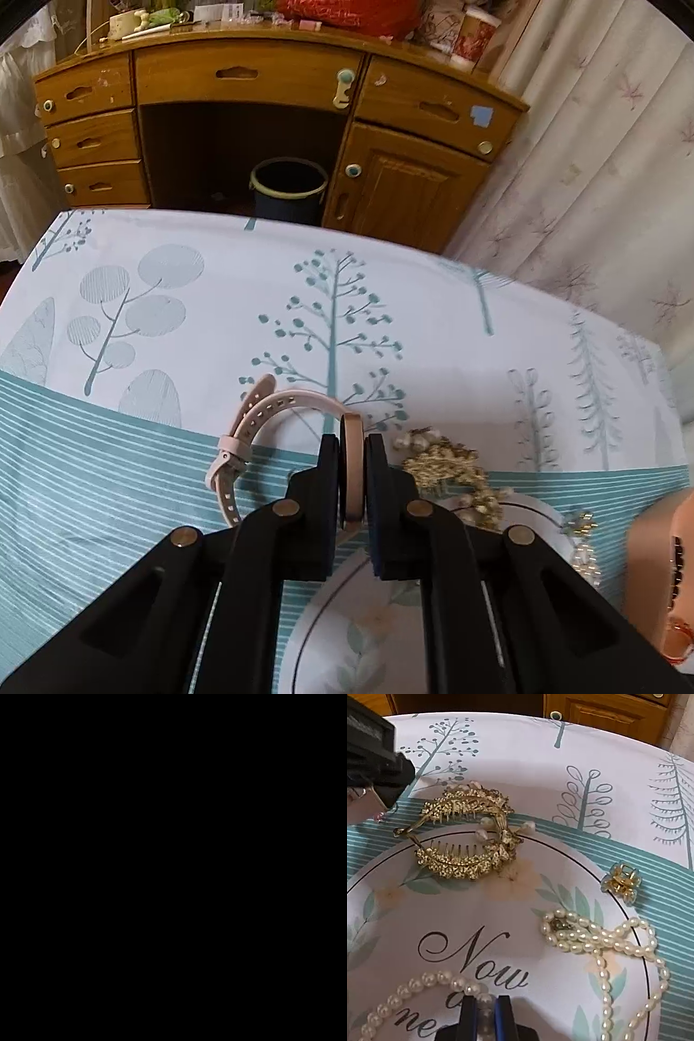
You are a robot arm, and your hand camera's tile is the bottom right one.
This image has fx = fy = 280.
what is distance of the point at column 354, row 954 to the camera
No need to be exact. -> 13 cm
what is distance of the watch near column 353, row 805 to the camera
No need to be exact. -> 16 cm
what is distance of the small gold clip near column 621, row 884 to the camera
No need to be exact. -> 14 cm
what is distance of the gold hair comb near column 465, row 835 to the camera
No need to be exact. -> 17 cm
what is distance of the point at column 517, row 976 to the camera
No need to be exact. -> 13 cm
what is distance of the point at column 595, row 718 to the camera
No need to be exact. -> 72 cm
